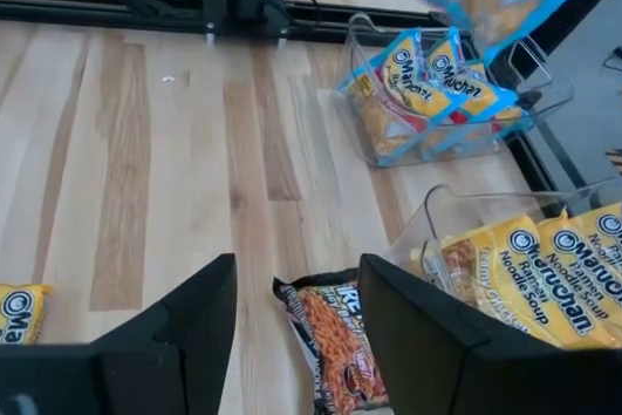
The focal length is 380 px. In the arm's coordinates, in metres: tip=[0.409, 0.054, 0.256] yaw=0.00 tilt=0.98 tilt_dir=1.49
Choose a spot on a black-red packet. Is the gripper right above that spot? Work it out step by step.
Black-red packet: at (335, 333)
Going straight down, the gripper lands at: (237, 403)
Error right in the image ~ 0.077 m
Error up in the image ~ 0.049 m
Image right, in the arm's axes = (cos(yaw), sin(yaw)) = (cos(0.00), sin(0.00)) = (1.000, 0.000)
Image up, in the arm's axes = (-sin(yaw), cos(yaw)) = (0.000, 1.000)
Move = error right * image right + error up * image up = 0.077 * (1.000, 0.000) + 0.049 * (0.000, 1.000) = (0.077, 0.049) m
Goal = tip + move = (0.409, 0.054) + (0.077, 0.049) = (0.486, 0.103) m
Length of the move = sqrt(0.077**2 + 0.049**2) = 0.091 m
Lined up (within 0.02 m)? 0.091 >= 0.02, so no
